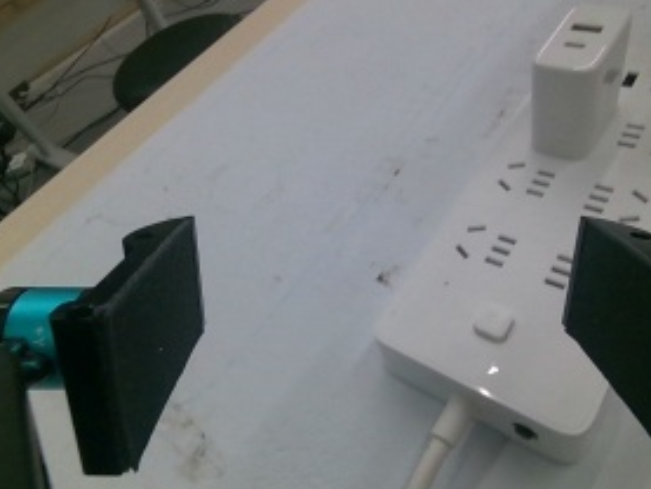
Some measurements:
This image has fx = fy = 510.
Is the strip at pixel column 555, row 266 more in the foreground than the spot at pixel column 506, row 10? Yes
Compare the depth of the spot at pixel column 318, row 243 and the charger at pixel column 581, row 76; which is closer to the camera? The charger at pixel column 581, row 76
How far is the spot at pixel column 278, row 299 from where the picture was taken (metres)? 0.268 metres
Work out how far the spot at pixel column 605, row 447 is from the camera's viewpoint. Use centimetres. 18.3 centimetres
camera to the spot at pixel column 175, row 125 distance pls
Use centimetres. 40.5 centimetres
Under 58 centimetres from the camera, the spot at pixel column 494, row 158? Yes
